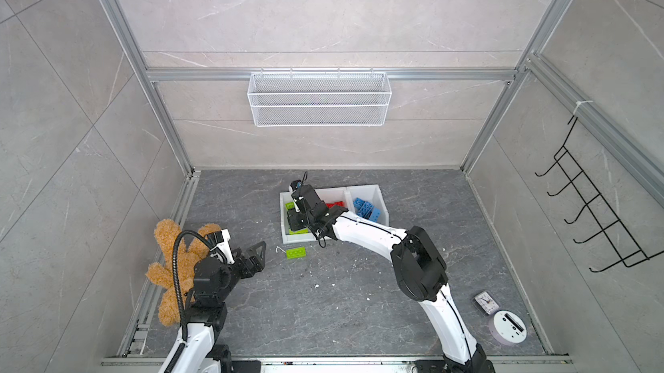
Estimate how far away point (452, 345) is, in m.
0.636
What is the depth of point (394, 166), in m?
1.277
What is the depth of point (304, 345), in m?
0.801
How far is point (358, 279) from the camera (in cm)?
92.5
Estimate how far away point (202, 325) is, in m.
0.585
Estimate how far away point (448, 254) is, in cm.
97.9
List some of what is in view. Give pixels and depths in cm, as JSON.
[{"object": "green lego brick", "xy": [301, 252], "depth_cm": 97.8}]
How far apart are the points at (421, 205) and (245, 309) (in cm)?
73.3
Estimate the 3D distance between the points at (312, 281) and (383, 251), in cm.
37.3
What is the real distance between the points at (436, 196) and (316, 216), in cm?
61.3
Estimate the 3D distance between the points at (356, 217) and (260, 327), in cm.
43.7
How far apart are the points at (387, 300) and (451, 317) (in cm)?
28.1
